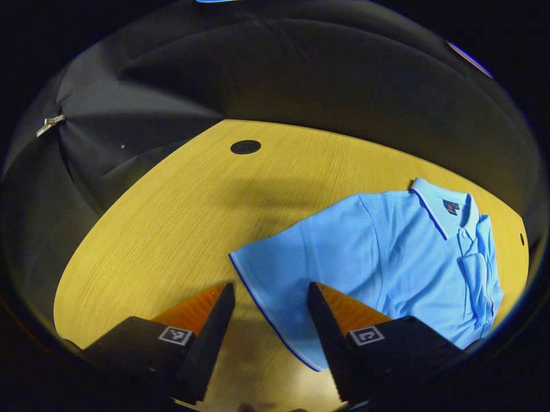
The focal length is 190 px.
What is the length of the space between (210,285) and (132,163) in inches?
18.80

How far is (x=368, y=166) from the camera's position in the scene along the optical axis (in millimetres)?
259

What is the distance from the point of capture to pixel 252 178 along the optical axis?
0.238 meters

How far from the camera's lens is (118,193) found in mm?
402

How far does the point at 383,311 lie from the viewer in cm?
11.1

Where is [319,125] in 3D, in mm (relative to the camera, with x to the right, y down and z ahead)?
(91, -187, 332)

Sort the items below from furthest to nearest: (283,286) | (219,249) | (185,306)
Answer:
(219,249), (283,286), (185,306)

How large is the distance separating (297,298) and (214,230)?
0.362ft

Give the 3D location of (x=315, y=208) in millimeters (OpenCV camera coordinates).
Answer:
(46, 2, 201)

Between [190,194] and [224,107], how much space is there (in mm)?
280

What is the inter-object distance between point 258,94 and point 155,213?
0.306m

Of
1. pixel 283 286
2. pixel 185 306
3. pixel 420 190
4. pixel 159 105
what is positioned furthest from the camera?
pixel 159 105

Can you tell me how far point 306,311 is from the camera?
4.78 inches

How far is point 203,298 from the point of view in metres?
0.108

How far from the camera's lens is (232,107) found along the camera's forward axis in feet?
1.163

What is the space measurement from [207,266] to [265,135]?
287mm

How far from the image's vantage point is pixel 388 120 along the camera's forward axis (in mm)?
253

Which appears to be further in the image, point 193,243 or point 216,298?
point 193,243

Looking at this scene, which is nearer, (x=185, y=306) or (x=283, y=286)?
(x=185, y=306)

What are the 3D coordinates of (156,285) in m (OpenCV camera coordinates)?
(-0.114, 0.086, 0.133)

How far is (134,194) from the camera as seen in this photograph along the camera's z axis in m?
0.225

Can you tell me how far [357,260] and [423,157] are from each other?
32.8 cm

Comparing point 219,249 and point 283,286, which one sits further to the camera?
point 219,249
